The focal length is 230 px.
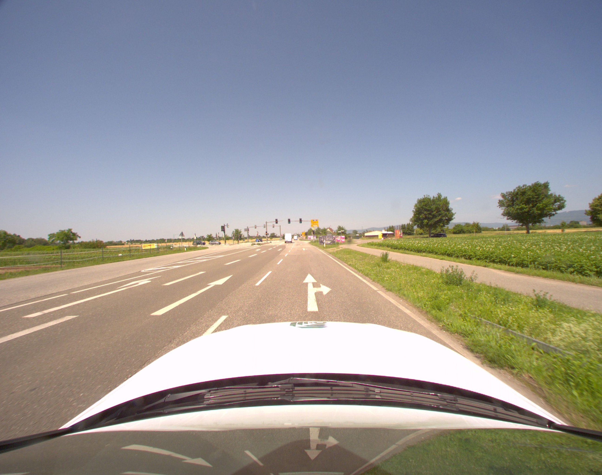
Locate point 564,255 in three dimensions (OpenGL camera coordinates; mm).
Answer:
(11290, -817, -9805)

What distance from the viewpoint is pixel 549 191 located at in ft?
171

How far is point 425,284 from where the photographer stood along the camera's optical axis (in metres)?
6.59

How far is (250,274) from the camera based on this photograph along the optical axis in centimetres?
962

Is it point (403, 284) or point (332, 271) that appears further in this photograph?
point (332, 271)

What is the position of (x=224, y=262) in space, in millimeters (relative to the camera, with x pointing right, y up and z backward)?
(-5428, -1725, -15054)

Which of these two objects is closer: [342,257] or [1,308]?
[1,308]

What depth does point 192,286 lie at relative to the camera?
24.1ft

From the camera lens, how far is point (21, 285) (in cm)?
894

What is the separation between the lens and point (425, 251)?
65.1 feet

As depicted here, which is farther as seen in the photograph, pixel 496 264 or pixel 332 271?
pixel 496 264

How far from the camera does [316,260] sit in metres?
15.2

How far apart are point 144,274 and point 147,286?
122 inches

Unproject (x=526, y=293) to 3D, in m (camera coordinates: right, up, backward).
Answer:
(5.51, -1.42, -5.60)

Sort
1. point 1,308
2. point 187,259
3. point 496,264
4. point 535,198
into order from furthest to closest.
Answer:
1. point 535,198
2. point 187,259
3. point 496,264
4. point 1,308

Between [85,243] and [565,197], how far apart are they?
129750mm

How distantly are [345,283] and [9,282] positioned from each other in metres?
15.3

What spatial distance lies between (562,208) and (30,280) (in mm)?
83457

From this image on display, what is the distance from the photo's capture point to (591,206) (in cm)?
5813

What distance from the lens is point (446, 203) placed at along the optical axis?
55146 millimetres

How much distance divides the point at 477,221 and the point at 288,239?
51066 mm

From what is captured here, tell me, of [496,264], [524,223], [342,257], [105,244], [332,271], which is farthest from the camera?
[105,244]

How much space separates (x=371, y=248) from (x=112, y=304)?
83.6 feet
